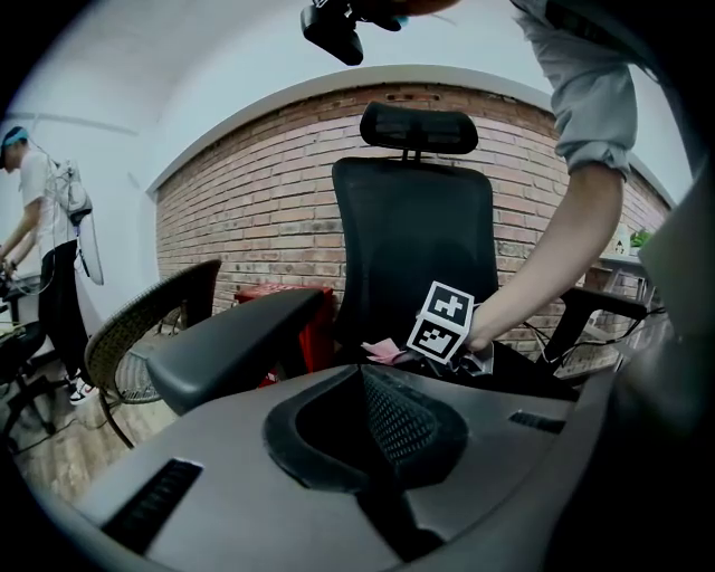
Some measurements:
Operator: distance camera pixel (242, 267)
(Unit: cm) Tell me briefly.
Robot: Pixel (242, 267) sits 82.0 centimetres from the camera.
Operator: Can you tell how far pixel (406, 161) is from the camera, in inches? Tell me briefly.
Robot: From where the picture was taken, pixel (406, 161) is about 19.1 inches away.
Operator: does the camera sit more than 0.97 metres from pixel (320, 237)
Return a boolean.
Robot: false
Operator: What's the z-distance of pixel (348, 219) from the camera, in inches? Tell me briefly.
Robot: Pixel (348, 219) has a depth from the camera of 17.6 inches.
